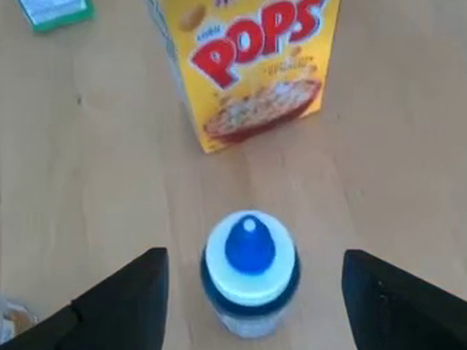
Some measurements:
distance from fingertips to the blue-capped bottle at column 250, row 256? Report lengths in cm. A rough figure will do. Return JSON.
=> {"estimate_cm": 2}
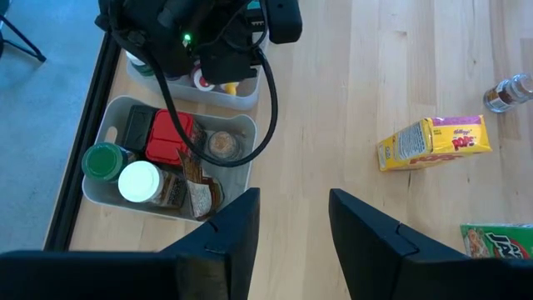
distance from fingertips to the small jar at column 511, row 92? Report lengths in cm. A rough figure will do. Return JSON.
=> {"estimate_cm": 45}
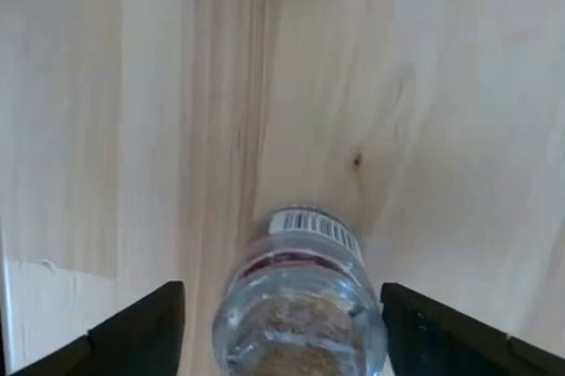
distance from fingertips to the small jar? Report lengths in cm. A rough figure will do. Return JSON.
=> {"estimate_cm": 2}
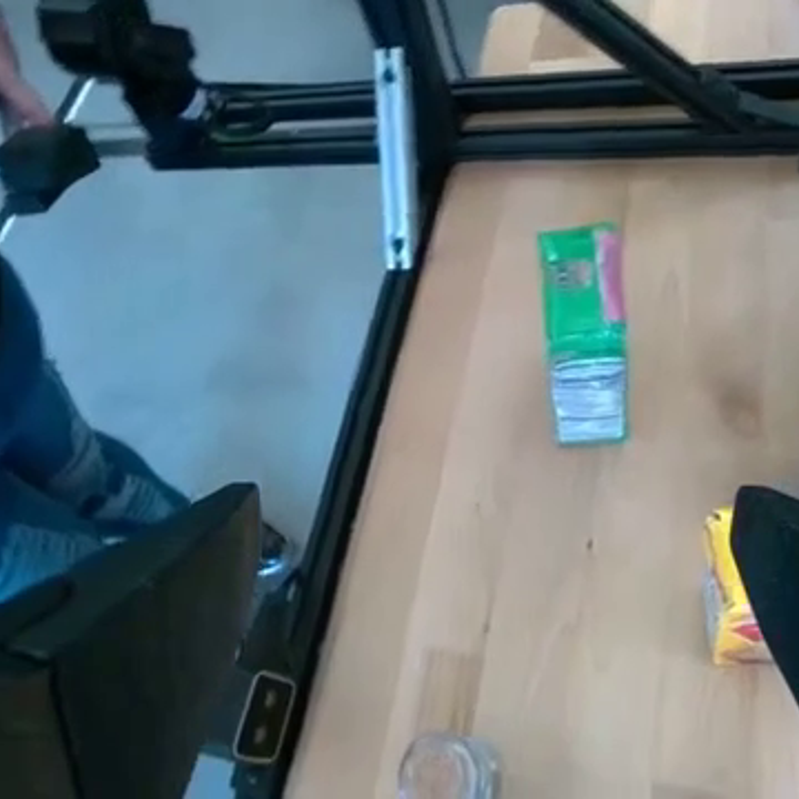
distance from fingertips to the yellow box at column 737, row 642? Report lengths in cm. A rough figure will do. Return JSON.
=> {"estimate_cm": 26}
